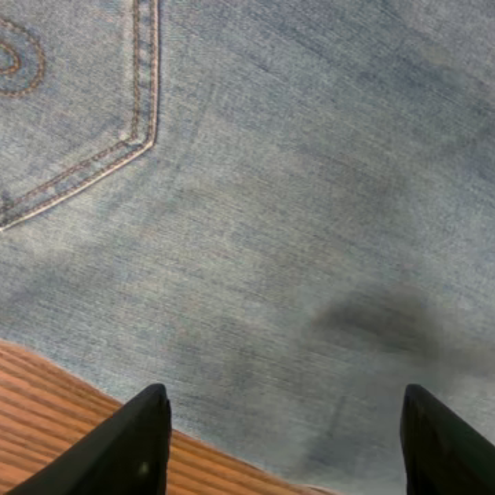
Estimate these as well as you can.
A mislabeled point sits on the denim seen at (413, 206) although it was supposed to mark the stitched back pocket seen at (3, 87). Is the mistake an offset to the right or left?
right
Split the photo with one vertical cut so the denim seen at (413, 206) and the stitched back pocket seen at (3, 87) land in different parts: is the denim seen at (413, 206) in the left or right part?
right
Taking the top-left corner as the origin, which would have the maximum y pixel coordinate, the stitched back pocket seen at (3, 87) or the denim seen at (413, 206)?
the denim
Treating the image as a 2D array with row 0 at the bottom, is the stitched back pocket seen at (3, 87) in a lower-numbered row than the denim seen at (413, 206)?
no
